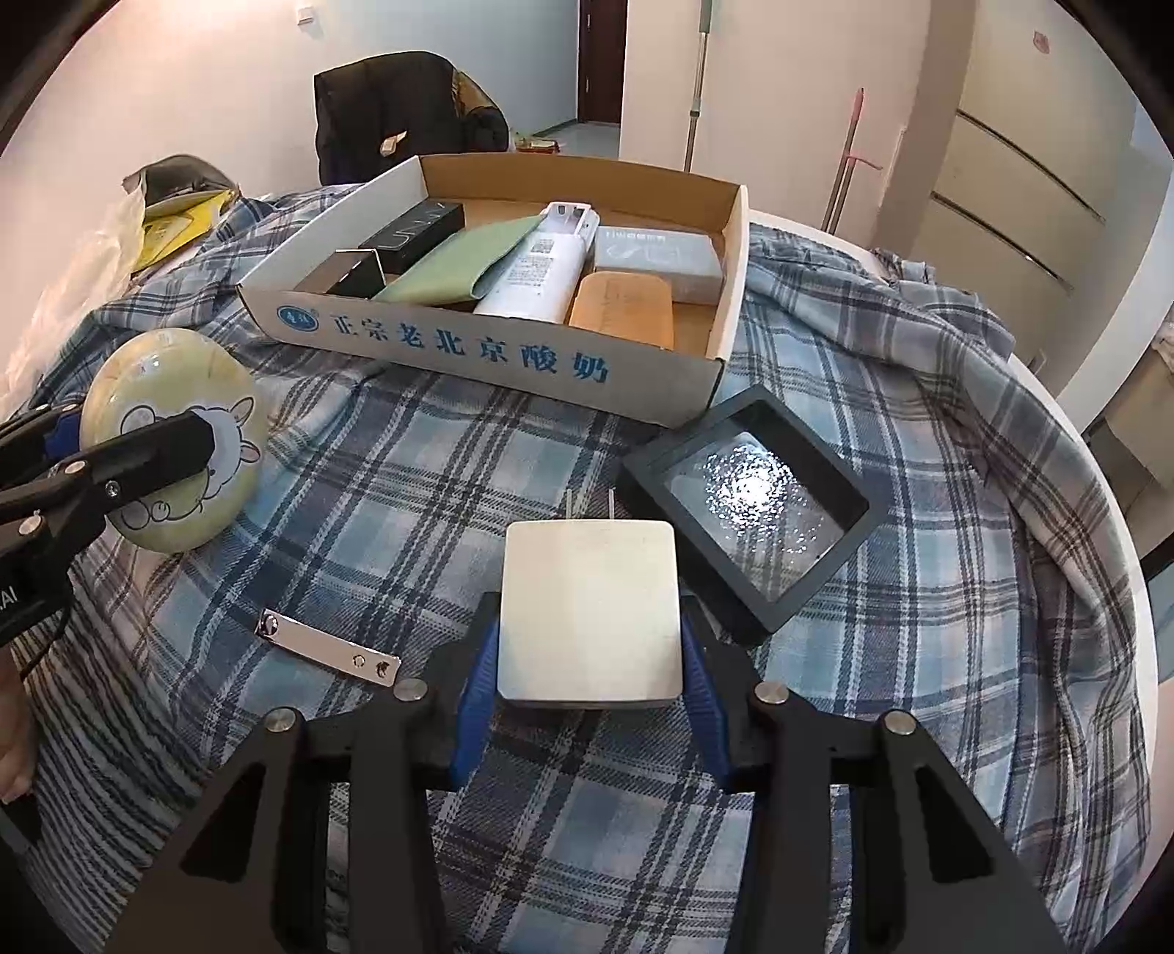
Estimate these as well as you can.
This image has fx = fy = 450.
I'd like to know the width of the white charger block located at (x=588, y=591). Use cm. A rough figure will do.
4cm
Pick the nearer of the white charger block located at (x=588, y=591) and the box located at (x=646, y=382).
the white charger block
